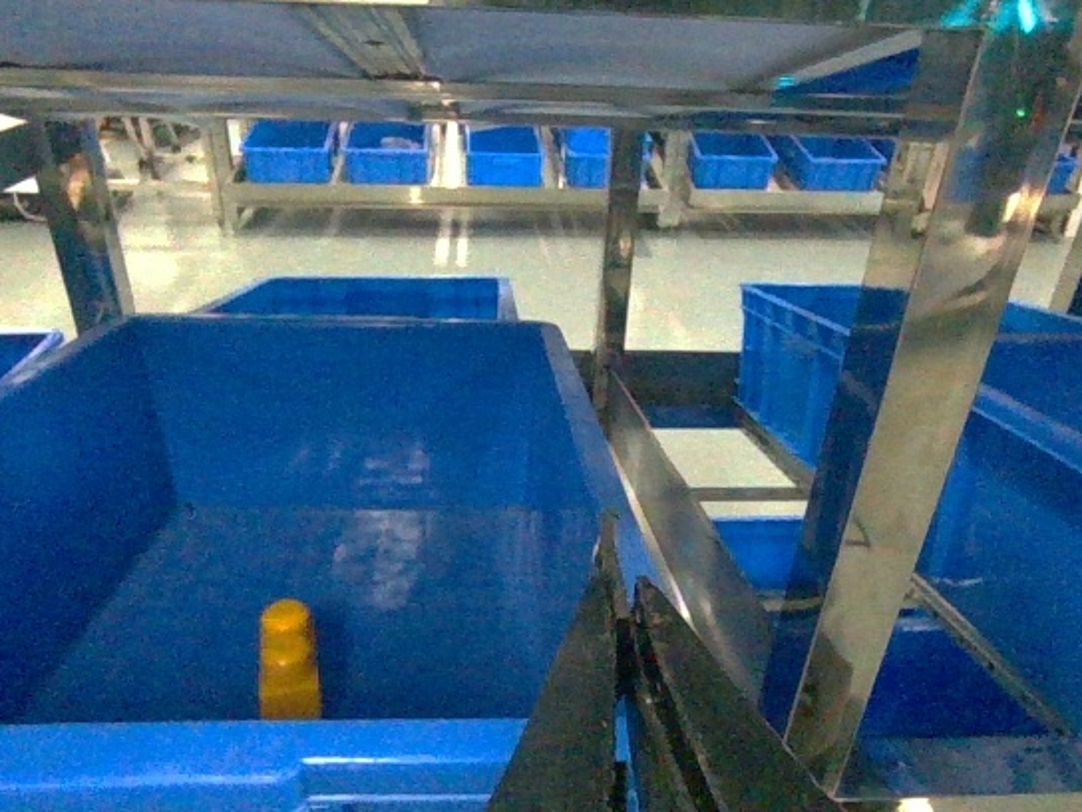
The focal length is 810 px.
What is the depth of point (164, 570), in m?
0.604
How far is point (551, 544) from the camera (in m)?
0.500
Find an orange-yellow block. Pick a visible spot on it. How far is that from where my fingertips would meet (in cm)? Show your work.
Where the fingertips would meet: at (619, 609), depth ≈ 10.0 cm
Orange-yellow block: at (287, 659), depth ≈ 42.9 cm
Ahead = object depth − fingertip depth = 42.9 − 10.0 = 32.9 cm
Right of the fingertips ≈ -14.9 cm
Down from the fingertips ≈ 10.2 cm
Distance = √(ahead² + right² + down²) = √(32.9² + (-14.9)² + 10.2²) = 37.5 cm
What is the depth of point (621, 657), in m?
0.089
